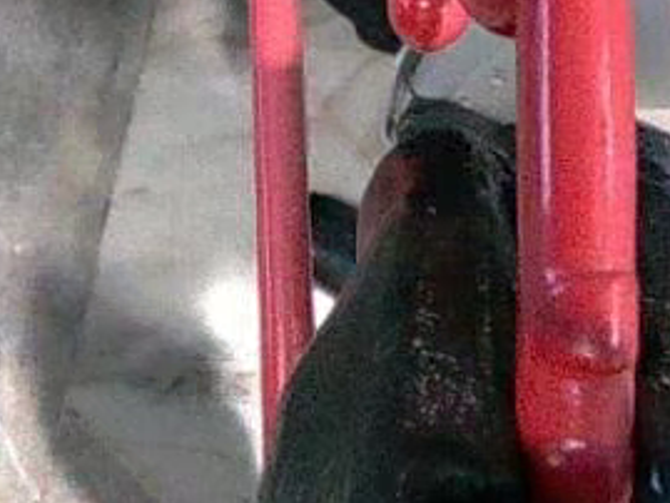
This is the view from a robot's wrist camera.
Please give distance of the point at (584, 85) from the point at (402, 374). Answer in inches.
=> 0.8 inches
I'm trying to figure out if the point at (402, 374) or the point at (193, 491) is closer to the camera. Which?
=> the point at (402, 374)
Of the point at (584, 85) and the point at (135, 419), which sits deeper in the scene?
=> the point at (135, 419)
